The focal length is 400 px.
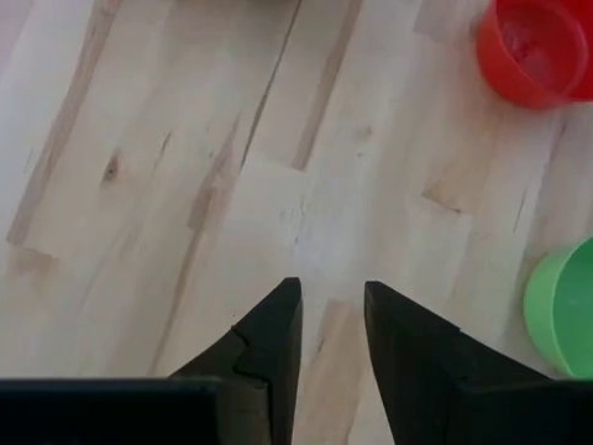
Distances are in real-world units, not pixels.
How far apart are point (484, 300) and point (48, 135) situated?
33.3cm

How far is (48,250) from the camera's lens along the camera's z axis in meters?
0.266

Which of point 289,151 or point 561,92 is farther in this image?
point 561,92

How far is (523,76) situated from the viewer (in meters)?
0.267

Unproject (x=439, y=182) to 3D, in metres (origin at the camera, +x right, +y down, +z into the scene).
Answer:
(0.108, -0.030, 0.302)

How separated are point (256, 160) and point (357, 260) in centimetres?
10.2

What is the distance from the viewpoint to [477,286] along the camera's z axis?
29.7 cm

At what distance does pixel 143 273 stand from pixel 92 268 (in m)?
0.034

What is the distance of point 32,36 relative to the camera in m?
0.279

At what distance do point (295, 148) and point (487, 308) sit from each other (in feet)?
0.607

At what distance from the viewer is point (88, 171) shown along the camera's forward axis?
27.4 centimetres

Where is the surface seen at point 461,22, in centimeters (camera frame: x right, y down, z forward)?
(13.1, -15.9, 31.8)

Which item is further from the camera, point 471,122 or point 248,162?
point 471,122

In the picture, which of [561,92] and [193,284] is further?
[561,92]

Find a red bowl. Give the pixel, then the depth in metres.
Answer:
(560, 43), 0.322 metres

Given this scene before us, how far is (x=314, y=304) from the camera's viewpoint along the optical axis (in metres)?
0.282

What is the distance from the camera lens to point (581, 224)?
312mm

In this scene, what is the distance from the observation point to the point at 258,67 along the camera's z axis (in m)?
0.295
